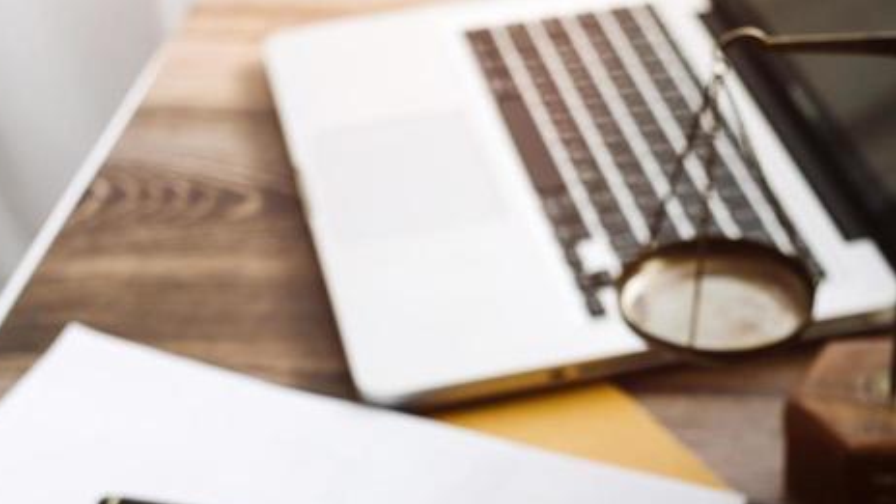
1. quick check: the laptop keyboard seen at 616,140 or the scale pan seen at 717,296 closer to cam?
scale pan
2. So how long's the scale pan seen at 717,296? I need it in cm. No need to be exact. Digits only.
8
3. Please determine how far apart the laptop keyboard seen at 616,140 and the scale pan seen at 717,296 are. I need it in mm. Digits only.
280
